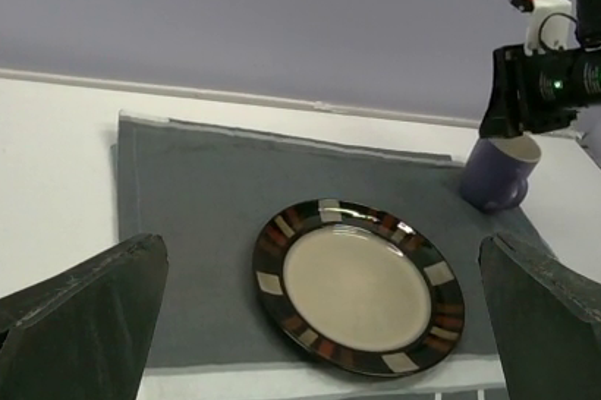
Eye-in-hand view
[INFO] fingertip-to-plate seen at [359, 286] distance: 0.44 m.
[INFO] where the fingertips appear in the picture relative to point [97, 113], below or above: Below.
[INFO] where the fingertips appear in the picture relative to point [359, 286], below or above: Above.
